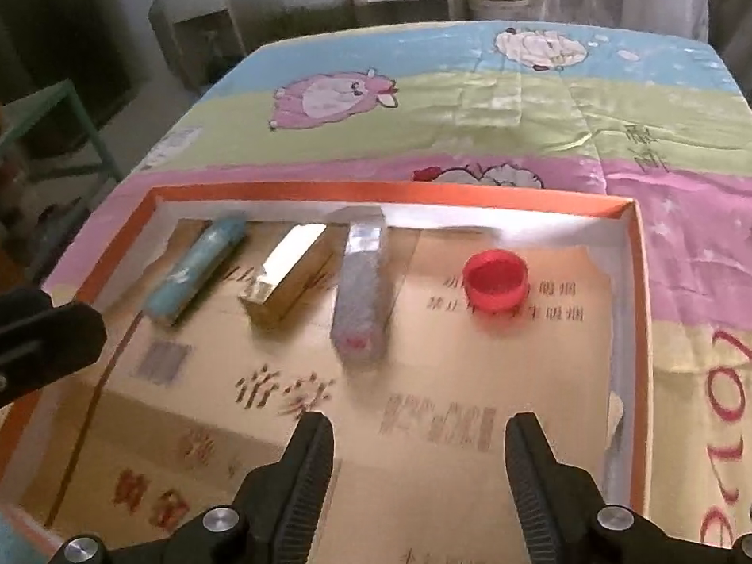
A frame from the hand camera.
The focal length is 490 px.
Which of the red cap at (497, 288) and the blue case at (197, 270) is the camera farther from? The blue case
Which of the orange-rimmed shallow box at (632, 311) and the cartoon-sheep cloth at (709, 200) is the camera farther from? The cartoon-sheep cloth
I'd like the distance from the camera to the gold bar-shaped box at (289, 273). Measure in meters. 0.235 meters
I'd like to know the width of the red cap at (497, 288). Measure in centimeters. 3.2 centimeters
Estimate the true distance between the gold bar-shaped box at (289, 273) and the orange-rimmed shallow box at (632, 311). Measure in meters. 0.161 meters
